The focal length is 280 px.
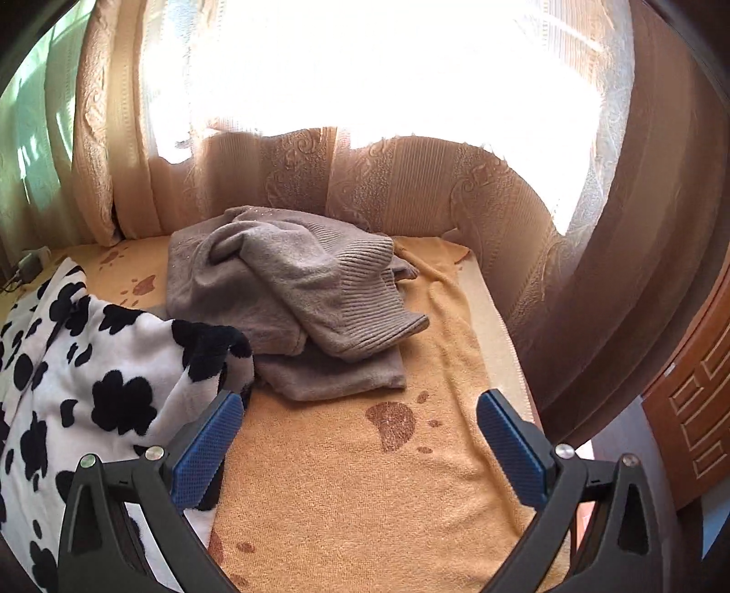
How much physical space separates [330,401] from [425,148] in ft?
1.074

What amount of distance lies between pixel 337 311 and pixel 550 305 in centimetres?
31.7

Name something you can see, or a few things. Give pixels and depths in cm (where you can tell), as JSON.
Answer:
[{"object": "crumpled taupe sweater", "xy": [297, 291], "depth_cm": 20.1}, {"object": "charger", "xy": [30, 262]}]

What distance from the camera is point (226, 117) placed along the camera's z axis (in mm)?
285

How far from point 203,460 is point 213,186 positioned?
409 mm

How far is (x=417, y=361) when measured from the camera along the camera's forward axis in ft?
0.807

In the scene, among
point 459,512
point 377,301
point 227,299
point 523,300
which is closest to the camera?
point 459,512

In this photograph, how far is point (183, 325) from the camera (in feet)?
0.592

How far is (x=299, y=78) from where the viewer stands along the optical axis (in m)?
0.253

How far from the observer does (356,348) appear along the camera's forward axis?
217 millimetres

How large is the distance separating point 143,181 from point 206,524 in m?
0.477

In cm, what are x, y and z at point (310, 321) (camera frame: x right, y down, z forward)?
(-3.5, 0.9, 20.4)

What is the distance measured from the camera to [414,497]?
0.515 feet

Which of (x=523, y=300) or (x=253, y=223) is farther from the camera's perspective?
(x=523, y=300)

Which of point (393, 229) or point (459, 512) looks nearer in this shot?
point (459, 512)

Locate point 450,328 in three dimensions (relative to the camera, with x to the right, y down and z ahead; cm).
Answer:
(9.1, 1.8, 26.6)

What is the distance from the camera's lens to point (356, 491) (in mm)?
160

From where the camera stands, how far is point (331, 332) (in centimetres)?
21.2
